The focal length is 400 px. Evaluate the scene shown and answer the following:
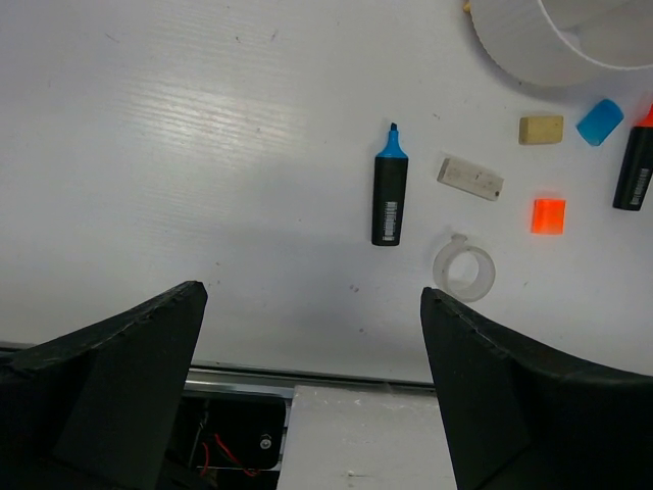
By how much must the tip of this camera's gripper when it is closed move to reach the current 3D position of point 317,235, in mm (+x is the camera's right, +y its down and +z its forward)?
(-1, -28, 189)

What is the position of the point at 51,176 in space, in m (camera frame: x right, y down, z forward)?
(-0.209, -0.055, 0.302)

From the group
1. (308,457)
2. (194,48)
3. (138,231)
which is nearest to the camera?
(194,48)

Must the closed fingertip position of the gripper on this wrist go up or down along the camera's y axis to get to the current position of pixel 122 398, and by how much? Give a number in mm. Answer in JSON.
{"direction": "down", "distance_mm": 19}

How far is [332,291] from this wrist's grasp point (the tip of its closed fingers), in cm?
20.3

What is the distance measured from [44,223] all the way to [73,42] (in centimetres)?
13.6

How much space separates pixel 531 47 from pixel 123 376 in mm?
305

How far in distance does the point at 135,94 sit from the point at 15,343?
0.225m

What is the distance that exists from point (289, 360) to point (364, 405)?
0.085m

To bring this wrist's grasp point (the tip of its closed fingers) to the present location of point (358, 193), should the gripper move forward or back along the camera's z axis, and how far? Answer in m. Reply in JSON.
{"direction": "forward", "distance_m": 0.186}

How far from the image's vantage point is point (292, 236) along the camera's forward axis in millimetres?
335

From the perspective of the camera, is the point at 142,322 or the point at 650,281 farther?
the point at 650,281

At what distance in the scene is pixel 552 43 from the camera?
0.824 feet

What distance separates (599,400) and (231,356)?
33.1 cm

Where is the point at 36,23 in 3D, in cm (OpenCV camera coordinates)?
(-20.5, -15.8, 28.0)

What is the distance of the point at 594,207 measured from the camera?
367mm

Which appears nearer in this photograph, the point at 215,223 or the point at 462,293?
the point at 215,223

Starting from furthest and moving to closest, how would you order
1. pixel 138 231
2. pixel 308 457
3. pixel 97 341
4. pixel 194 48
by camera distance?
pixel 308 457, pixel 138 231, pixel 194 48, pixel 97 341

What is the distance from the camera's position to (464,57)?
323 mm

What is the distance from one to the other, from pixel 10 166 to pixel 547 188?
1.441ft

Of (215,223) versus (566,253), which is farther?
(566,253)

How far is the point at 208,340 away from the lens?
0.345 metres

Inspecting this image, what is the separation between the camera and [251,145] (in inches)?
12.44

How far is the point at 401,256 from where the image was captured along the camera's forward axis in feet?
1.155

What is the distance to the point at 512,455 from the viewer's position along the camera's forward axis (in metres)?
0.075

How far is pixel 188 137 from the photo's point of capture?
1.013 feet

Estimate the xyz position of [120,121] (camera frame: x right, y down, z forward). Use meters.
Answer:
(-0.155, -0.096, 0.300)
